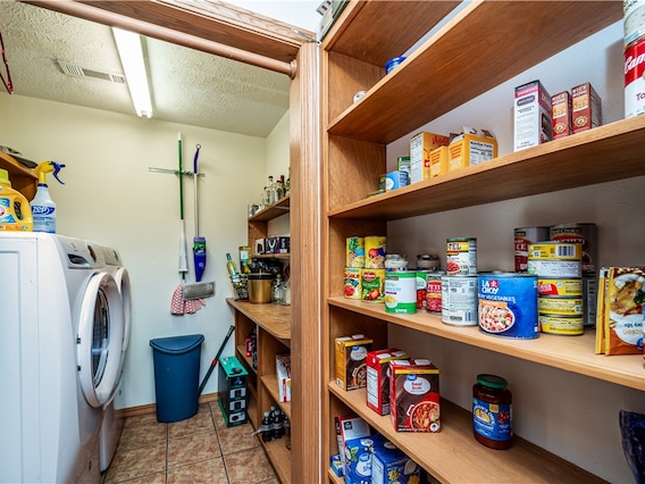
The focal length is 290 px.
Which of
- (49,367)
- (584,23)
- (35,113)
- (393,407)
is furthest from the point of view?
(35,113)

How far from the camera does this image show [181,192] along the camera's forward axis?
8.34ft

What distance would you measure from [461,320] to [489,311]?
0.08 metres

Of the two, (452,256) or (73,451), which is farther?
(73,451)

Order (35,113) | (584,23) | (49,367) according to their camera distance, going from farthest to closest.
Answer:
(35,113), (49,367), (584,23)

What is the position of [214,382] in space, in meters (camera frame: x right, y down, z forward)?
(-0.97, 1.25, 2.61)

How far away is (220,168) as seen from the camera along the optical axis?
2.72 metres

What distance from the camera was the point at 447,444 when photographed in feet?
2.39

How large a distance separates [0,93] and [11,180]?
3.09 feet

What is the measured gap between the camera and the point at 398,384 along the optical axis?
2.60 ft

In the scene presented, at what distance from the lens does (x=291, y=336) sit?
48.5 inches

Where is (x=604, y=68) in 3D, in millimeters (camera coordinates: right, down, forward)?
(583, -358, 606)

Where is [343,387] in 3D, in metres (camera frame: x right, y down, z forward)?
(0.07, 0.51, 1.02)

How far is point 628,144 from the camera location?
427 millimetres

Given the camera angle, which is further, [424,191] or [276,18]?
[276,18]

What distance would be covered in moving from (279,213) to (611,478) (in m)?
2.15

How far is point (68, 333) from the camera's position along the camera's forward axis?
1038 millimetres

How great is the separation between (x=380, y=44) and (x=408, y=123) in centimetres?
31

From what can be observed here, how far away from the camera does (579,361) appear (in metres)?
0.42

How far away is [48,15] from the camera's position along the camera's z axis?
1394 millimetres

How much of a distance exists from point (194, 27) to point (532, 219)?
3.84 ft

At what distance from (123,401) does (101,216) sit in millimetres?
1472

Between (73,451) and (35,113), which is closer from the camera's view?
(73,451)
